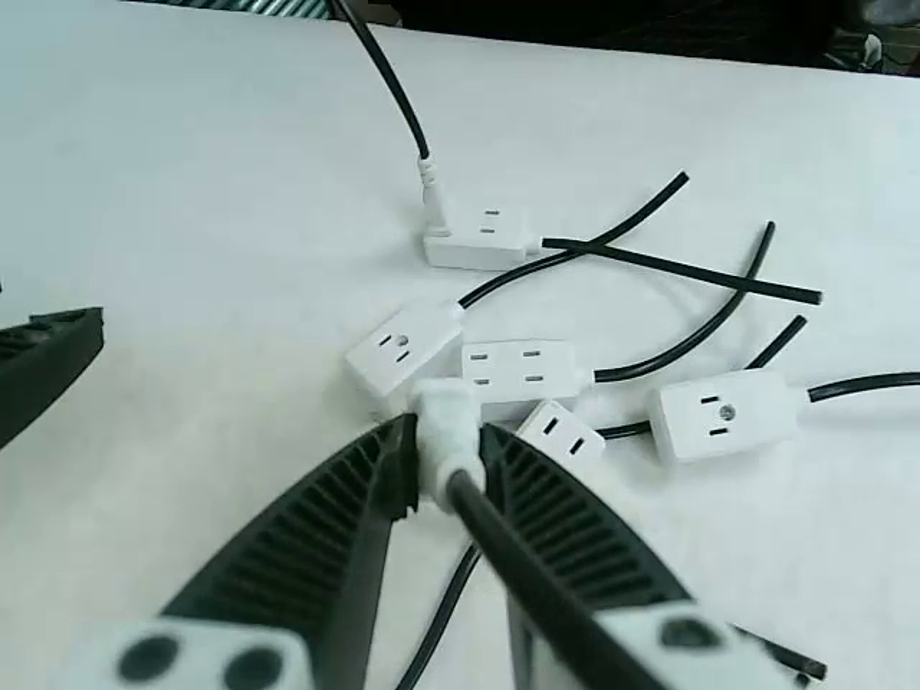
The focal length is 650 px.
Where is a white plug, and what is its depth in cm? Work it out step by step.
Location: (515, 374)
Endpoints: (526, 341), (526, 414)
Size in the image = 414 - 341 = 73 px
Actual size ≈ 3.1 cm
Depth = focal length * actual size / size in the image = 650 * 3.1 / 73 = 27.6 cm
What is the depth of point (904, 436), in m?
0.252
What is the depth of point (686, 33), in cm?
46.4
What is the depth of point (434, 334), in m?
0.289
